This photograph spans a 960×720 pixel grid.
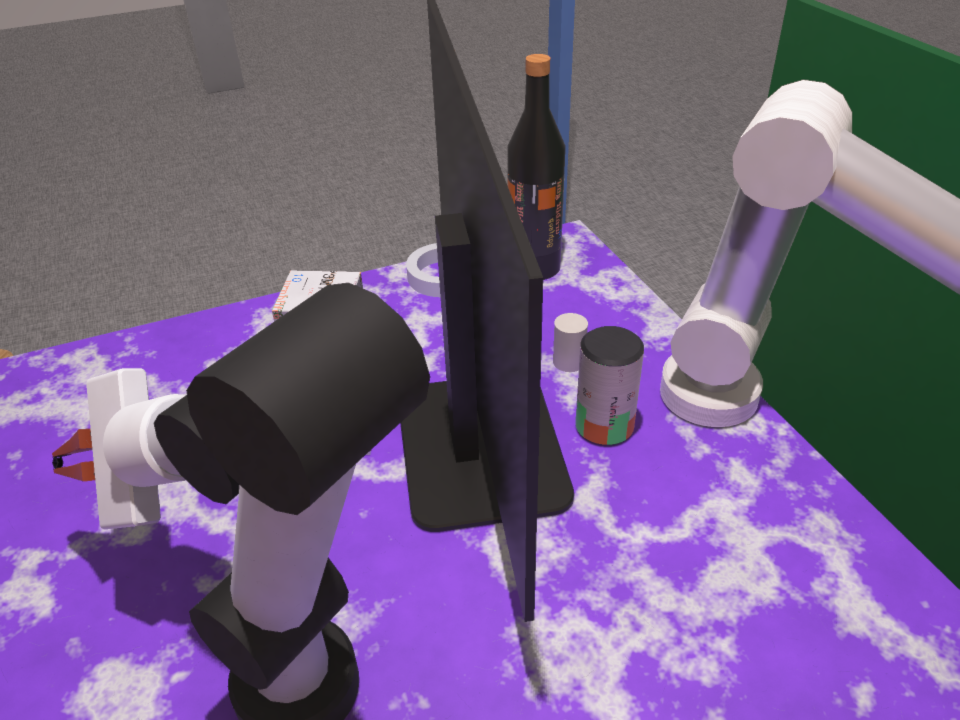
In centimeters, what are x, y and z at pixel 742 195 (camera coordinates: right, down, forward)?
(25.0, -15.6, 77.3)

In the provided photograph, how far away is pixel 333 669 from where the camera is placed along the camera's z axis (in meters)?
0.665

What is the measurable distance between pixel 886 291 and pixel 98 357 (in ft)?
3.580

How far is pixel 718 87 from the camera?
353.6cm

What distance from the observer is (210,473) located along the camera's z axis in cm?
56.6

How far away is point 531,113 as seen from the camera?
40.26 inches

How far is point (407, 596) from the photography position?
758mm

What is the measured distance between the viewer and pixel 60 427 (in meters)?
0.948

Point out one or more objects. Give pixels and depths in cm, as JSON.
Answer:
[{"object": "cylinder", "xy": [568, 341], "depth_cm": 96.9}, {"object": "bottle", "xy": [538, 169], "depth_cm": 104.5}]

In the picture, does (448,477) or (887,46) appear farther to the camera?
(887,46)

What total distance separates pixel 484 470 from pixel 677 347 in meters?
0.247

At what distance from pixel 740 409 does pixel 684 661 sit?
30.8 cm

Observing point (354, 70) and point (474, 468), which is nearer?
point (474, 468)

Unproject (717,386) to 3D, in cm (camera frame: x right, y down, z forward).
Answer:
(26.5, 3.0, 90.6)

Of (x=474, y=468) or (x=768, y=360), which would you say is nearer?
(x=474, y=468)

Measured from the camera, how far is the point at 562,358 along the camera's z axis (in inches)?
38.92

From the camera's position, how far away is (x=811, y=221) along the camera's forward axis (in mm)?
1281

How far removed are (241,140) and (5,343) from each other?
1345mm
